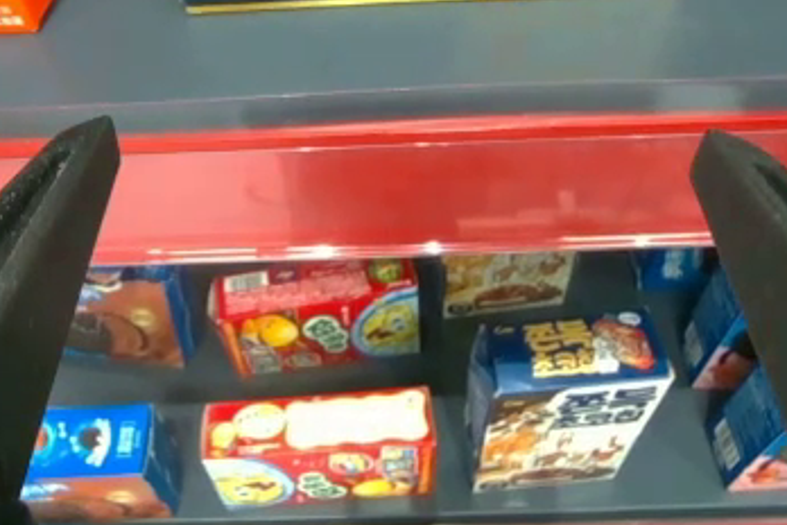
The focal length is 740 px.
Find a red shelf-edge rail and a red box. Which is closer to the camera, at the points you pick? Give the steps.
Red shelf-edge rail: at (519, 182), depth ≈ 24.4 cm
Red box: at (317, 446), depth ≈ 52.1 cm
Depths: 24.4 < 52.1
Answer: red shelf-edge rail
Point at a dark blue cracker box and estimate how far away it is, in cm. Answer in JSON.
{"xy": [102, 478], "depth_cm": 51.5}
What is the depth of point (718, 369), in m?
0.58
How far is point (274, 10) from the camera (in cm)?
29.7
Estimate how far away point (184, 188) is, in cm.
24.7
